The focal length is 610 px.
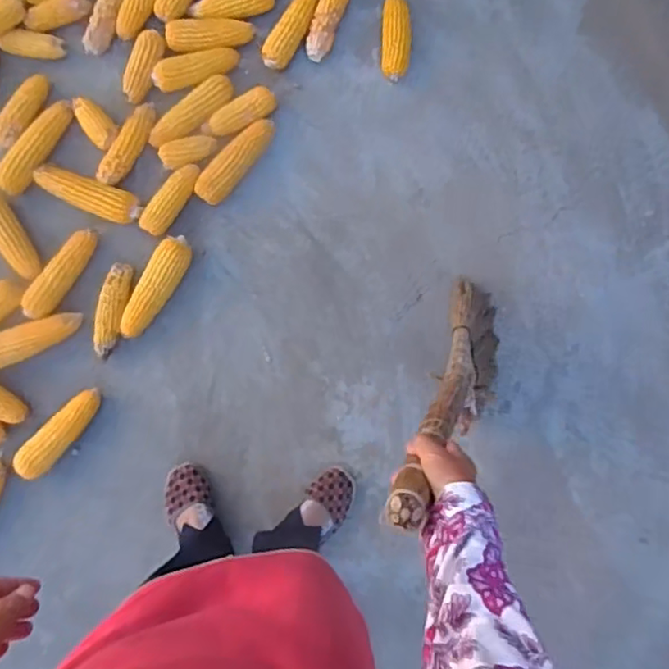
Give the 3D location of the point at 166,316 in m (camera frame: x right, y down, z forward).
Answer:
(-0.327, -0.039, 1.178)

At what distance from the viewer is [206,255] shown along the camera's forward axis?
1180 mm

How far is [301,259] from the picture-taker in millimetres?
1208

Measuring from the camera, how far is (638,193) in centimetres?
122.1

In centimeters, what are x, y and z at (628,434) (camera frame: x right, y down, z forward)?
(58.9, 19.7, 123.7)

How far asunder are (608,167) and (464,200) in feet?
1.04

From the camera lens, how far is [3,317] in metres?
1.14

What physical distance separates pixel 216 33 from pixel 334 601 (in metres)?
1.05

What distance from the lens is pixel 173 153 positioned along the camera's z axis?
1.17 meters

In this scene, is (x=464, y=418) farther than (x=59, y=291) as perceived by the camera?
No

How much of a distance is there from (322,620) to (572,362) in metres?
0.80

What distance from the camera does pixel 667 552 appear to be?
1.26 m

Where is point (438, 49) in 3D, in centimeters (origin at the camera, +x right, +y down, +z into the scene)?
(21.7, -59.6, 120.8)

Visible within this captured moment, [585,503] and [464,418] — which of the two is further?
[585,503]

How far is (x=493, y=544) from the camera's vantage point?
1.656 ft

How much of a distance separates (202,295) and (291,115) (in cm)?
40.9

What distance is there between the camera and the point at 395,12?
1.16 metres

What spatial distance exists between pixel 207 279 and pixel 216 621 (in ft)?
2.38

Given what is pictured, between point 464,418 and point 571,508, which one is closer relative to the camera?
point 464,418

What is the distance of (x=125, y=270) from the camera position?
1162mm

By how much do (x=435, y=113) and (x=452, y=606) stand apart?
1.01 m
